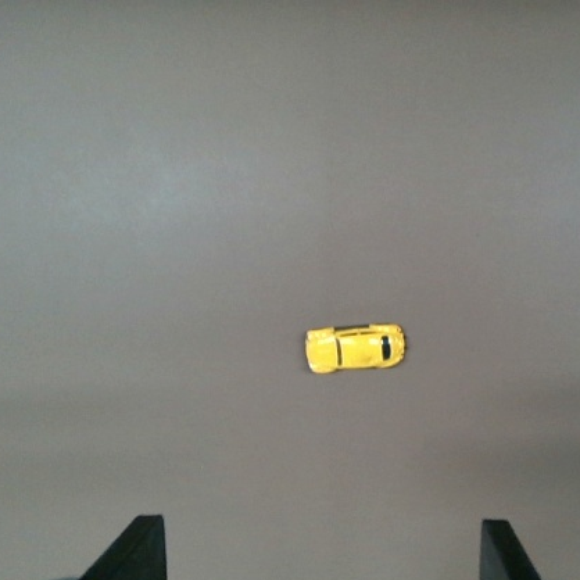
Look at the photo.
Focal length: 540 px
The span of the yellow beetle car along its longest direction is 4.2in.
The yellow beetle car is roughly 1.8in across.
